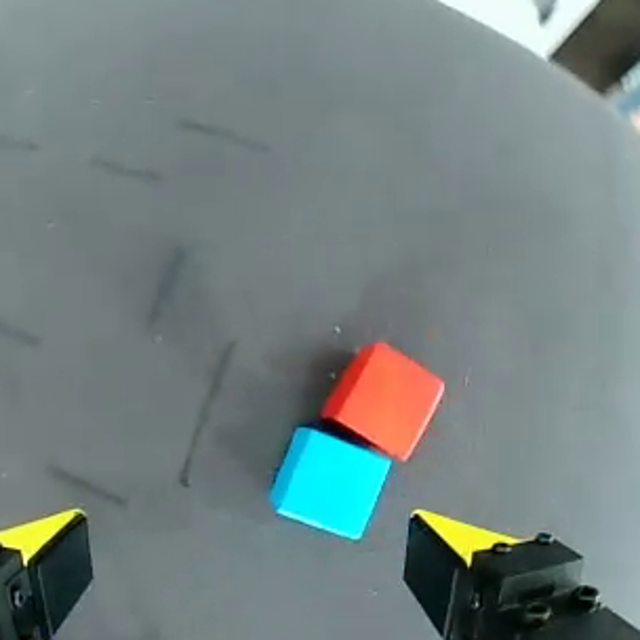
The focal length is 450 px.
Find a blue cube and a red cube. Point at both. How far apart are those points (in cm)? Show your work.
Blue cube: at (327, 487), depth ≈ 13.8 cm
Red cube: at (384, 398), depth ≈ 14.4 cm
Offset across the image ≈ 3.4 cm
Depth offset = 14.4 - 13.8 = 0.6 cm
Total distance = sqrt(offset across the image^2 + depth offset^2) = sqrt(3.4^2 + 0.6^2) = 3.5 cm
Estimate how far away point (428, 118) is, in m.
0.19
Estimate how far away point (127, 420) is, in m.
0.17
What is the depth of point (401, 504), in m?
0.17
